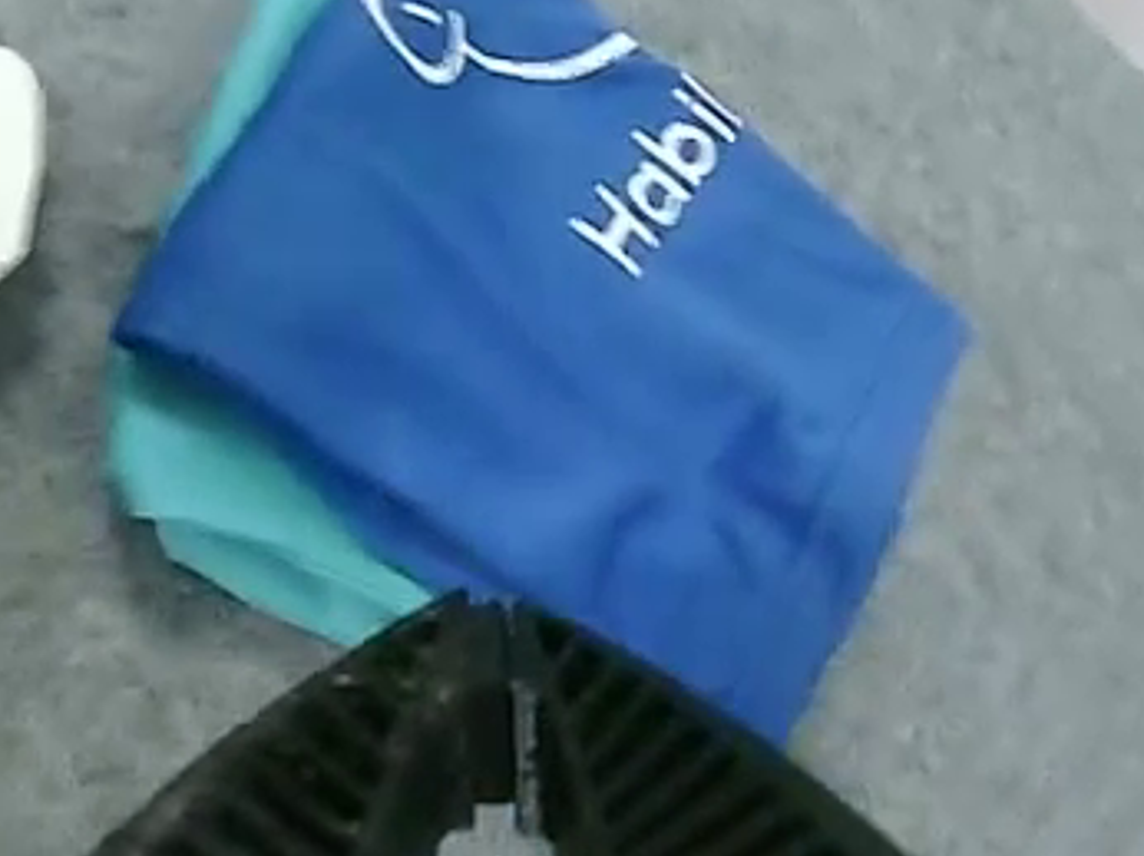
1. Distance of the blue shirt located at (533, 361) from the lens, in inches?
12.9in.
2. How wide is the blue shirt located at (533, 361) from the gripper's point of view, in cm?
Somewhere near 17.5cm.
